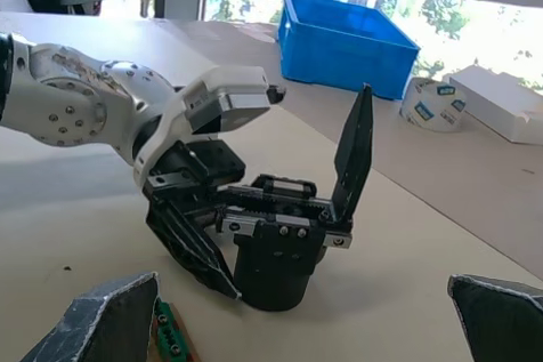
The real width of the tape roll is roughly 8 cm.
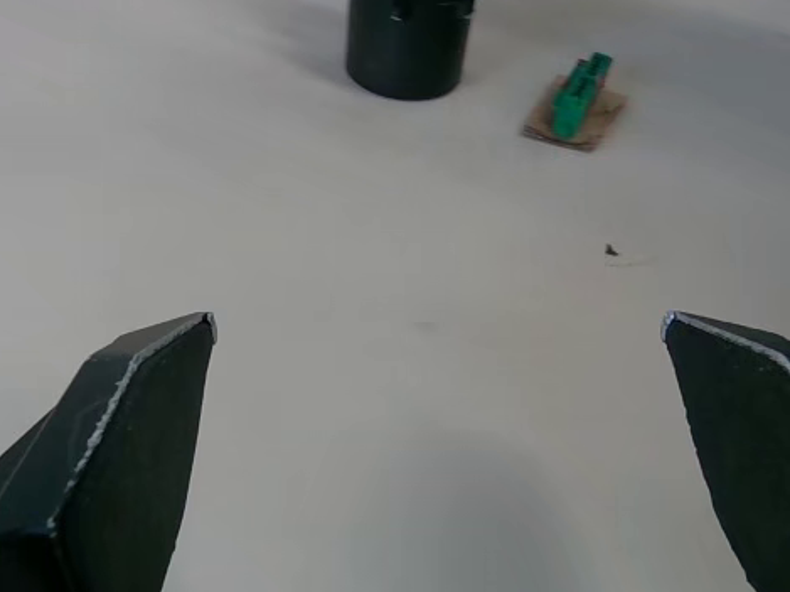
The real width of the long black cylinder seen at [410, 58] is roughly 4 cm.
